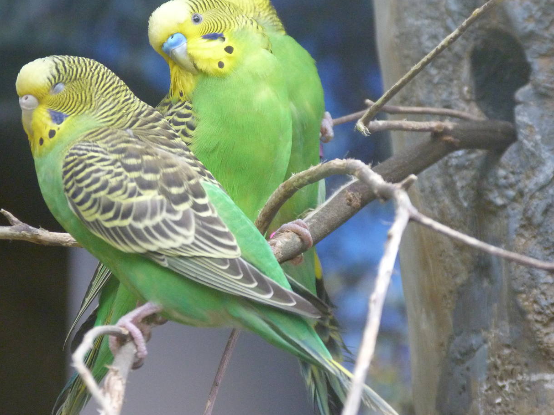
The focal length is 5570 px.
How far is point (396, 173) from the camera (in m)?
2.037
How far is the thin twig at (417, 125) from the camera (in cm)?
207.0
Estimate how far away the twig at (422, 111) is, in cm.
208.0
